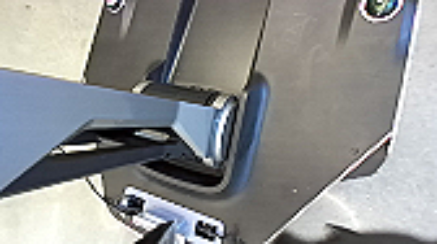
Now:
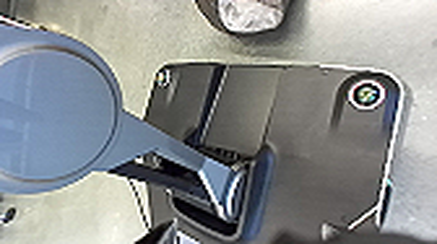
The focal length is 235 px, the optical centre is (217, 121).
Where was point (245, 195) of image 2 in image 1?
[235, 136]
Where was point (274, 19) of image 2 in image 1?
out of view
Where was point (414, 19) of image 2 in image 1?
out of view
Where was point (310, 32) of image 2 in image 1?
out of view
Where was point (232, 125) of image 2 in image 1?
[210, 59]
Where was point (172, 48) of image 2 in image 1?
out of view
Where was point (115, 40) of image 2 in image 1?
out of view
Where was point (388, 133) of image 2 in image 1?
[406, 48]
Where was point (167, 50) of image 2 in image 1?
out of view
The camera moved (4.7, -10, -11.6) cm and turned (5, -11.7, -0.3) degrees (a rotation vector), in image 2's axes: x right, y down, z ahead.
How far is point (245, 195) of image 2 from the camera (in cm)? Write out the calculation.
Same point in image 1: (235, 136)
Lens distortion: small
Without the rotation = (235, 136) rotated by (-5, 11.7, 0.3) degrees = (285, 158)
Shift in x = 285 − 245 = 40 px
Pixels from centre = 285 − 217 = 68 px
Depth = (focal length × move right − pixels from centre × move ahead) / shift = (235 × 4.7 − 68 × (-11.6)) / 40 = (1104.5 − (-788.8)) / 40 = 1893.3 / 40 = 47.3 cm
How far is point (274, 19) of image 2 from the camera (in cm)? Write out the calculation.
Same point in image 1: out of view, so can't triangulate
Depth ≈ 71.1 cm
